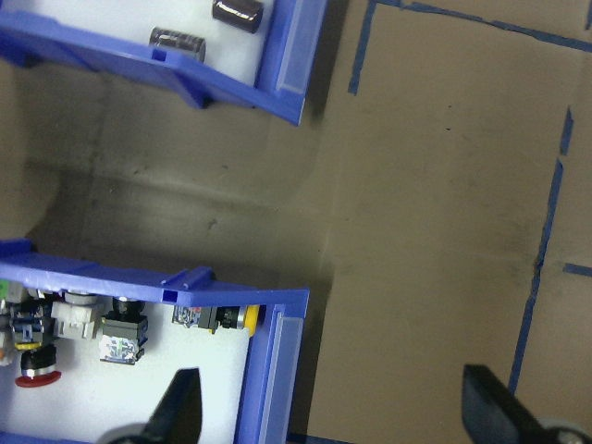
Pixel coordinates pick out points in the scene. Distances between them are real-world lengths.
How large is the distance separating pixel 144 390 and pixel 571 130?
1.718 feet

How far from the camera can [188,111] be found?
44.4 centimetres

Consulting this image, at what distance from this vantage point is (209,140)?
1.464 feet

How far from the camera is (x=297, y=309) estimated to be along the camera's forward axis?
39.6 centimetres

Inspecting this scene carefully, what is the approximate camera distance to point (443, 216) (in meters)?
0.455

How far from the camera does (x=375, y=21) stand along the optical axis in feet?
1.464

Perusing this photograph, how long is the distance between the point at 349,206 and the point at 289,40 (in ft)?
0.573

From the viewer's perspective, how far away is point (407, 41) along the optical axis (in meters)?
0.448

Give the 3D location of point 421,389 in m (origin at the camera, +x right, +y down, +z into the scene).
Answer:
(0.131, 0.182, 0.461)

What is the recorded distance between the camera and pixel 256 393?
41.1cm

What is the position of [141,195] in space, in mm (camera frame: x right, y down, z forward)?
(-166, -27, 447)

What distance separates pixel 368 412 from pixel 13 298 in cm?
36.6

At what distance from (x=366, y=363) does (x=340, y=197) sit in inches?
7.10

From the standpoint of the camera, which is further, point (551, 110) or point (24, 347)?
point (551, 110)

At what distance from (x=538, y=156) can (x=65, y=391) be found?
55.0 centimetres

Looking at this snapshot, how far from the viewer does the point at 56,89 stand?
440 mm

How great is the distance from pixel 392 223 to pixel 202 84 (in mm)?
236

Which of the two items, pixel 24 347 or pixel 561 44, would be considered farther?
pixel 561 44

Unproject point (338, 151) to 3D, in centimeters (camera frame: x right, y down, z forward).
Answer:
(4.0, -7.4, 45.0)

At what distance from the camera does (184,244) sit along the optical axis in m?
0.449

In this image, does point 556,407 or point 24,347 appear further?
point 556,407
